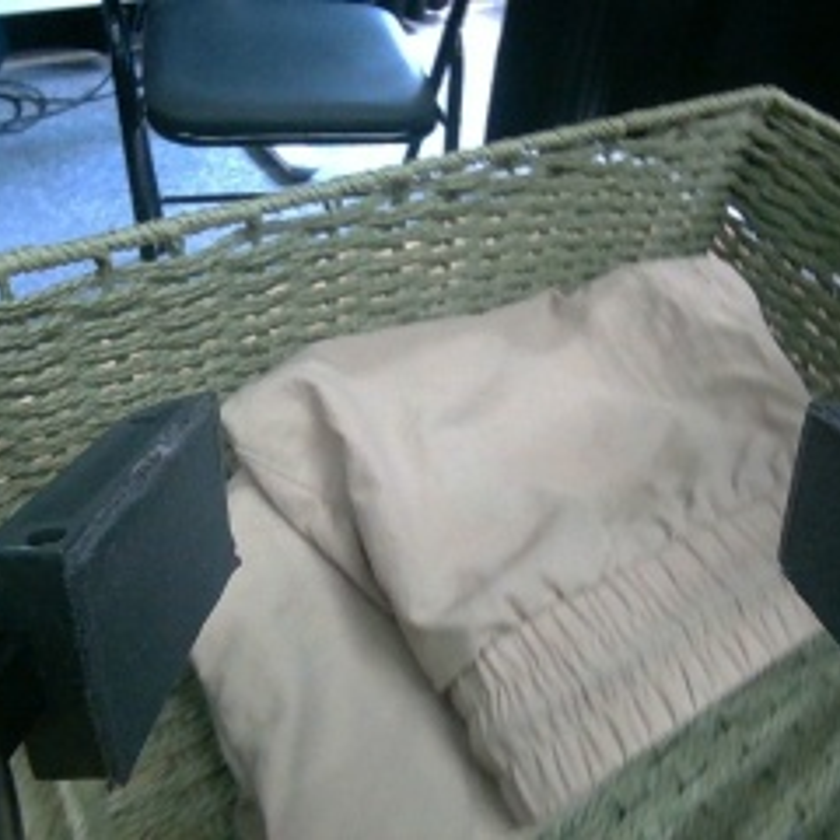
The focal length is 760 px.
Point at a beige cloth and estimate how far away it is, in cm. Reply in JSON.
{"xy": [523, 460], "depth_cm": 29.7}
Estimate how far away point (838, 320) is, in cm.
37.6
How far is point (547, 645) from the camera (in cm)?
23.3
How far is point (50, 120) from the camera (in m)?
1.668
